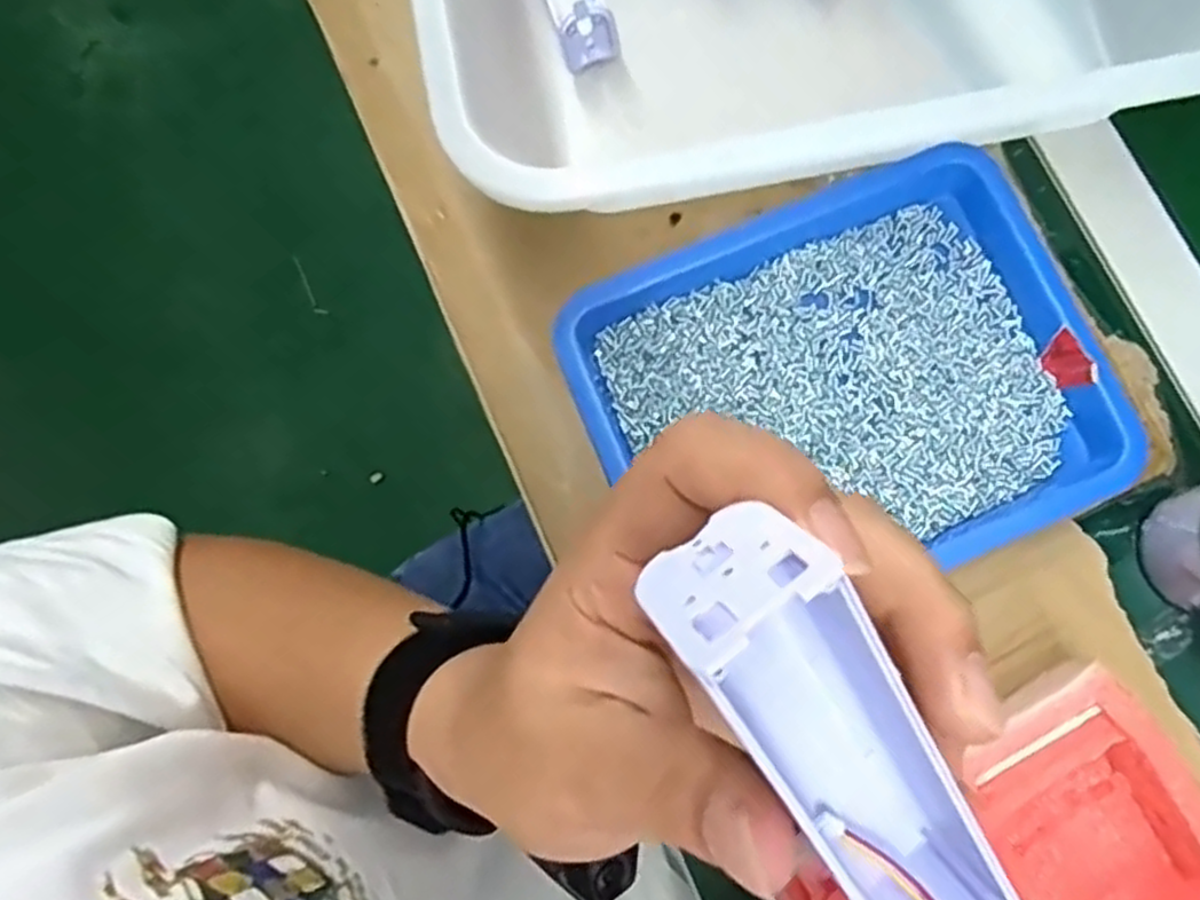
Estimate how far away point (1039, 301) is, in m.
0.361
